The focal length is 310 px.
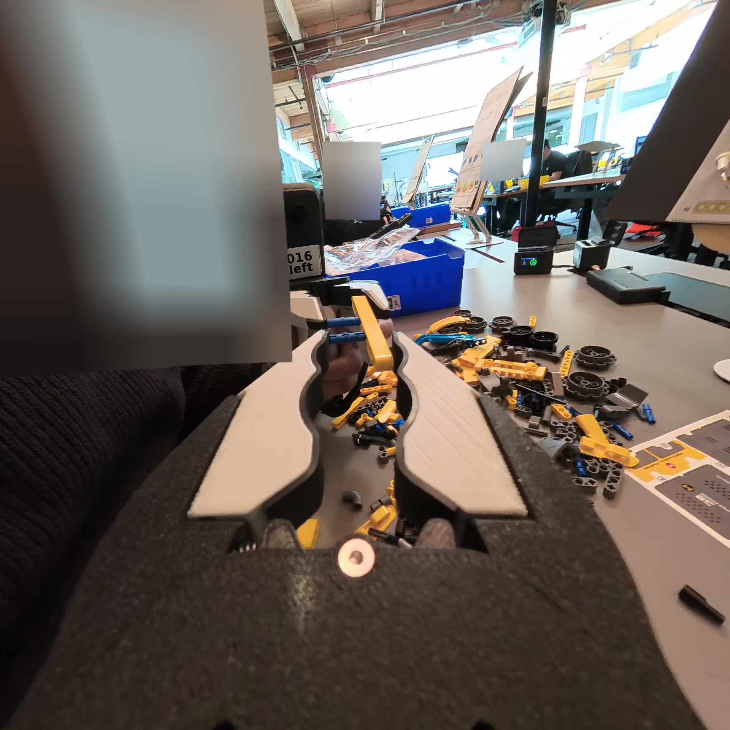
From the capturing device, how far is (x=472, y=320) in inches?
19.41

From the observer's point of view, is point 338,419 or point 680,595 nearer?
point 680,595

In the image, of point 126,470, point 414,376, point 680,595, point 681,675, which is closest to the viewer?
point 414,376

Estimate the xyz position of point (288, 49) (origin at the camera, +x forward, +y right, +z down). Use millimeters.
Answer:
(4813, -1198, -4963)

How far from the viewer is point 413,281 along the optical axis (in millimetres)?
558

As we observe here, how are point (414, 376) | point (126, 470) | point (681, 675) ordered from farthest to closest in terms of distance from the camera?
1. point (126, 470)
2. point (681, 675)
3. point (414, 376)

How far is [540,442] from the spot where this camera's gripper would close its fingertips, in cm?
19.3

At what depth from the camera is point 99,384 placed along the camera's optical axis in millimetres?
223

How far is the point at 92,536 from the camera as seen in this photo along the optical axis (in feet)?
0.716

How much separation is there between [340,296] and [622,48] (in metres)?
7.592

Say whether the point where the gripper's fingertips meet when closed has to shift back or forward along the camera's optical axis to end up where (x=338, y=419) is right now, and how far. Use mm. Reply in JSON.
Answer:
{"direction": "forward", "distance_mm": 184}

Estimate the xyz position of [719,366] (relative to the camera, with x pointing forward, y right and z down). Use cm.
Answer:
(30.8, 35.7, 0.1)

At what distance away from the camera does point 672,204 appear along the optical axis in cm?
30.1

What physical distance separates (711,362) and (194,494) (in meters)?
0.476

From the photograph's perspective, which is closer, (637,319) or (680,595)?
(680,595)

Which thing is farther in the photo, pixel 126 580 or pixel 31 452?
pixel 31 452

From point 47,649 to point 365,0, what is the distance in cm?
679.6

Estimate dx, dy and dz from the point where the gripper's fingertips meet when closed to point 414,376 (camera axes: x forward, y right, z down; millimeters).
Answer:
(-48, 17, 18)

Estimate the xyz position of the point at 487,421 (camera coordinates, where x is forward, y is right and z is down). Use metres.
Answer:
(0.086, 0.034, 0.016)

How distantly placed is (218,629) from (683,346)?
50.1 centimetres

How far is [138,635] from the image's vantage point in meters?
0.044

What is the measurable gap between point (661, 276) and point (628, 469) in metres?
0.514

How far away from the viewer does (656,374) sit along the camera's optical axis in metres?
0.321

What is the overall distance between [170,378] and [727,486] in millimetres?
456

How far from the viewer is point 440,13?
4.623 m

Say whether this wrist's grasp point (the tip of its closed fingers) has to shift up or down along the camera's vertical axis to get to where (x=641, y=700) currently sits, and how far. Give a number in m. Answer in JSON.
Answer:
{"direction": "down", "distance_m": 0.057}

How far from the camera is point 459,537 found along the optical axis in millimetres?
65
